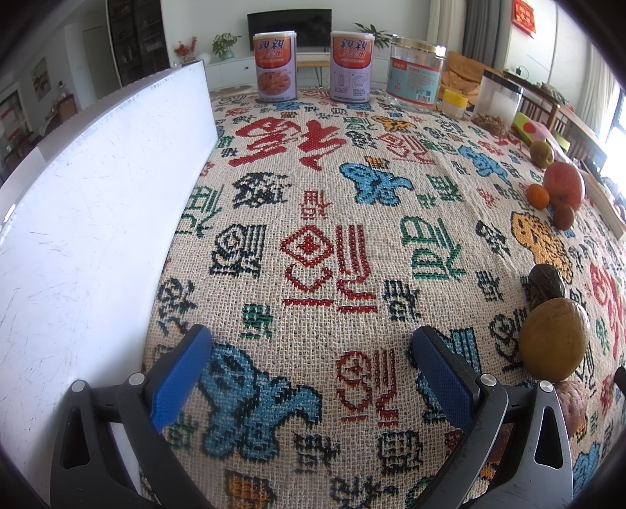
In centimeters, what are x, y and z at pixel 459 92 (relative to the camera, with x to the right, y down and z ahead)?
(108.7, -121.0, 118.1)

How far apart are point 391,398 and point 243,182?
0.180 m

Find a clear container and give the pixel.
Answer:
[496, 103]

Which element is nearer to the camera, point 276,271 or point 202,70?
point 276,271

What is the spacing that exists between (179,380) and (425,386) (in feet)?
0.352

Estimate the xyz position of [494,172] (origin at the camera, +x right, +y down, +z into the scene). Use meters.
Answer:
(0.220, -0.104, 0.212)

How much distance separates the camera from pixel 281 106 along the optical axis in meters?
0.298

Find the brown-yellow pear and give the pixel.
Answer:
(554,339)

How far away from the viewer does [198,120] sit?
0.177m

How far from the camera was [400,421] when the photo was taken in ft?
0.279

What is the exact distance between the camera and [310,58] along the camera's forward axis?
1.835 m

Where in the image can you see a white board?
(86, 219)

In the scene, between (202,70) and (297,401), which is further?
(202,70)

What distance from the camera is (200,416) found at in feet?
0.282

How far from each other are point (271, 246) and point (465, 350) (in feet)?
0.417

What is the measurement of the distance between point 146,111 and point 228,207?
0.092 meters

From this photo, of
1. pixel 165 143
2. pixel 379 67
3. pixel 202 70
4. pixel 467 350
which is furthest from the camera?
pixel 379 67

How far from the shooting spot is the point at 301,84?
2022mm

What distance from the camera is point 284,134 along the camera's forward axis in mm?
237

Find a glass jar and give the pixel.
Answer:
(416, 73)

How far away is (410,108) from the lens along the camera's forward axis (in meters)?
0.306
